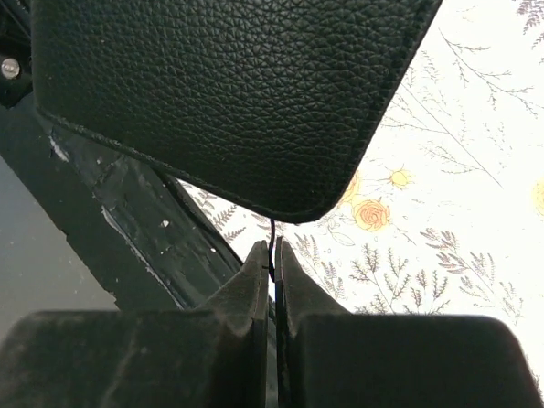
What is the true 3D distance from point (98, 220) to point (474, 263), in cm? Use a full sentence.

Measured in 3D, the distance from point (98, 220) to point (474, 263) is 34.0 cm.

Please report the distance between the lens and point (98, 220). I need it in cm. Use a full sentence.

Looking through the camera, point (98, 220) is about 35.1 cm away.

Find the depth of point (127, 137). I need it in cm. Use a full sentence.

Point (127, 137) has a depth from the camera of 10.4 cm.

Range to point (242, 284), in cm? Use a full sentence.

Point (242, 284) has a depth from the camera of 9.6 cm.

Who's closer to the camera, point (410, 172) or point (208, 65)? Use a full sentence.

Of point (410, 172) and point (208, 65), the camera is closer to point (208, 65).

